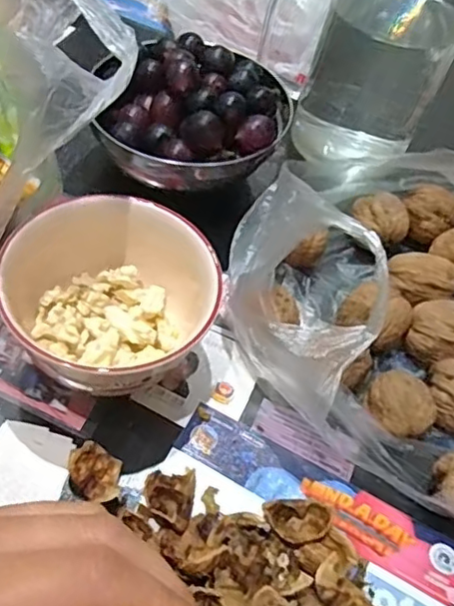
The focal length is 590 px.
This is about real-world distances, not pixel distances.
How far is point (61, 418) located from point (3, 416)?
32mm

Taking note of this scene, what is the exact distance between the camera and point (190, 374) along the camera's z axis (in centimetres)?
34.7

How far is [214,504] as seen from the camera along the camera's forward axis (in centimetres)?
30.2

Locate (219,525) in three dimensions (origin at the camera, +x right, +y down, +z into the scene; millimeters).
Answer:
(-6, 107, 286)

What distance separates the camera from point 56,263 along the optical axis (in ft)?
1.119

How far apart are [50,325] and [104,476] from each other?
0.088 meters

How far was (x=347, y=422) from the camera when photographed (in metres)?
0.331

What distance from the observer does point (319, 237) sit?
15.29 inches

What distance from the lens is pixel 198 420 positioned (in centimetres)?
33.0

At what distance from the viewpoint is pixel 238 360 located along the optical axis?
1.181 feet

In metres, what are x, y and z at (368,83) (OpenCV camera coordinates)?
(0.093, -0.149, 0.428)

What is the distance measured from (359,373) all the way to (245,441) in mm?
73

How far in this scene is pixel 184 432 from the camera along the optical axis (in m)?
0.324

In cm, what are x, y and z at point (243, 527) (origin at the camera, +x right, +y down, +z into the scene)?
(0.6, 10.7, 28.6)

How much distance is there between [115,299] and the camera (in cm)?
35.4
